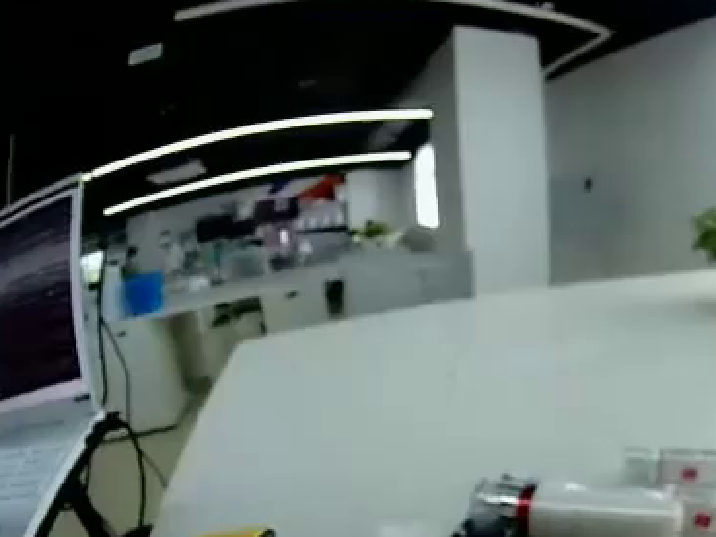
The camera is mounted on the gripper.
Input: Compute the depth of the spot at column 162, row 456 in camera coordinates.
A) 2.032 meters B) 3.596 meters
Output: A
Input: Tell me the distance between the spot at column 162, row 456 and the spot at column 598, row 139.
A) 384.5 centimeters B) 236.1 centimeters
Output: A
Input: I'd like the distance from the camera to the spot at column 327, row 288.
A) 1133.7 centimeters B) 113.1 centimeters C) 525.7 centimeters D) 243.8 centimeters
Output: D
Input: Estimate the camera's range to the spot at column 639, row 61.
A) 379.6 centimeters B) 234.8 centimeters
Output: B
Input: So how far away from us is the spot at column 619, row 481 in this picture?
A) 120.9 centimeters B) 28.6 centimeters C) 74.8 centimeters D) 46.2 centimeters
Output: B
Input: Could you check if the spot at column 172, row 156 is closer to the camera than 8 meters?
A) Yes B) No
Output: A
